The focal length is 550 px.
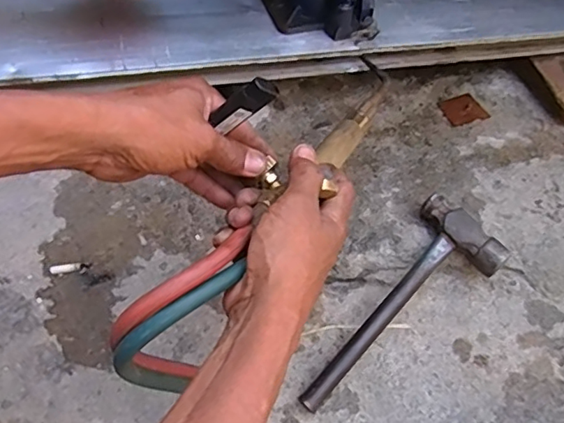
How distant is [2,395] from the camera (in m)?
0.553

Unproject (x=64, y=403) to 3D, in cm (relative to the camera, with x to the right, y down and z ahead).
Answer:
(-20.9, 18.5, 54.6)

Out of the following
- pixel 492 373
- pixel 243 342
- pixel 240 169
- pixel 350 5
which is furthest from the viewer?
pixel 350 5

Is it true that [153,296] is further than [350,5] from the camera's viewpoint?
No

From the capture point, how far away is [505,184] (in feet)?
2.135

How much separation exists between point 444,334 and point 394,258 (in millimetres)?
97

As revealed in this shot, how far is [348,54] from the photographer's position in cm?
66.6

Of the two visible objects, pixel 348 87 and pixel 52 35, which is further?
pixel 348 87

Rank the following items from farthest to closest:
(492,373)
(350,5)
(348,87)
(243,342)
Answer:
1. (348,87)
2. (350,5)
3. (492,373)
4. (243,342)

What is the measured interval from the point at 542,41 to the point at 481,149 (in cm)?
17.5

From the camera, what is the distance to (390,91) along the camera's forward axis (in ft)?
2.454

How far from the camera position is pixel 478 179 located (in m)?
0.654

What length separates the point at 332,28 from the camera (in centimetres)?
65.7

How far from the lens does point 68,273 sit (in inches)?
24.47

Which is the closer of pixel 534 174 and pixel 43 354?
pixel 43 354

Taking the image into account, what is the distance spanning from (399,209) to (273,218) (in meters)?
0.304

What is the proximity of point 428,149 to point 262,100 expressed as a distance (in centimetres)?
36.6

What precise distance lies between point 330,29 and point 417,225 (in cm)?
25.6

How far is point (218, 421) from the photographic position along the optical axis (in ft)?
0.982

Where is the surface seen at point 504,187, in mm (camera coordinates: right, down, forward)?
(268, -29, 648)

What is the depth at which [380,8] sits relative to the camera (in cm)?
70.1

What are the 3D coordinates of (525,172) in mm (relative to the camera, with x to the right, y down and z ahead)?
(302, -49, 662)

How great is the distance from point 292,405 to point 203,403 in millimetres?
251
